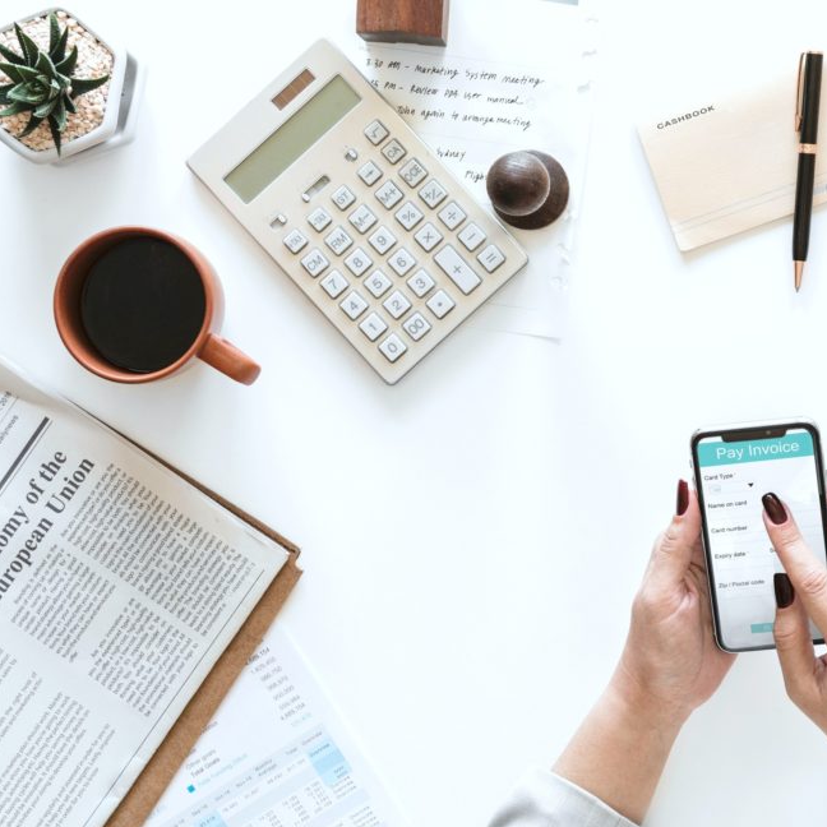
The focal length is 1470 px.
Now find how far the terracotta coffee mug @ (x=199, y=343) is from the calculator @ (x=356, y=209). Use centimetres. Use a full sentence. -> The vector from the calculator @ (x=356, y=209) to the terracotta coffee mug @ (x=199, y=343) has a length of 12.9 cm.
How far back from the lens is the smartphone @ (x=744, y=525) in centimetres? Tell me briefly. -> Measured from the camera, the smartphone @ (x=744, y=525) is 83.3 cm away.
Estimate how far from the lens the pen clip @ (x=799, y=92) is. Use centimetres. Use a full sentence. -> The range from the camera to the pen clip @ (x=799, y=92) is 86.6 cm.
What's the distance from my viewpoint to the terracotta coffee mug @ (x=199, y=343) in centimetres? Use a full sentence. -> The terracotta coffee mug @ (x=199, y=343) lies at roughly 82.4 cm from the camera.
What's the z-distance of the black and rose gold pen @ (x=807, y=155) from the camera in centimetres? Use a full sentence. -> Relative to the camera, the black and rose gold pen @ (x=807, y=155) sits at a depth of 86.1 cm.
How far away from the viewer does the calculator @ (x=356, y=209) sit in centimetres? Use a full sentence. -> The range from the camera to the calculator @ (x=356, y=209) is 87.5 cm.
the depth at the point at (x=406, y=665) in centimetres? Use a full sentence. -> In camera coordinates, the point at (x=406, y=665) has a depth of 89.2 cm.
